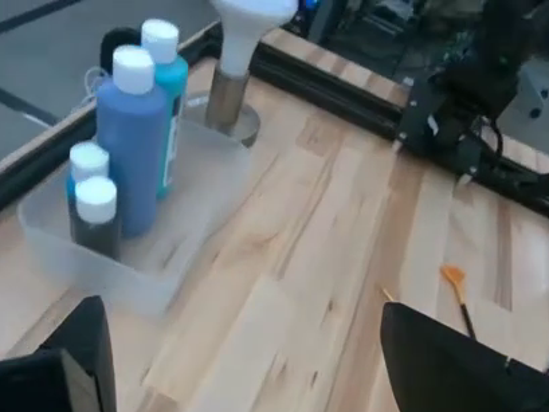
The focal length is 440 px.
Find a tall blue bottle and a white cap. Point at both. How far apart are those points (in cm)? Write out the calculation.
Tall blue bottle: at (133, 106), depth ≈ 29.9 cm
White cap: at (133, 75), depth ≈ 28.8 cm
Offset in the image plane ≈ 1.8 cm
Depth offset = 29.9 - 28.8 = 1.1 cm
Straight-line distance = √(offset in the image plane² + depth offset²) = √(1.8² + 1.1²) = 2.1 cm
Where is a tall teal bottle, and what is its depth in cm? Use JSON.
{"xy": [160, 32], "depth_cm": 32.1}
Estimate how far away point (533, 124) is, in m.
2.794
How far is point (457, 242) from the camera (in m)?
0.522
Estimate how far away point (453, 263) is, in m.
0.496
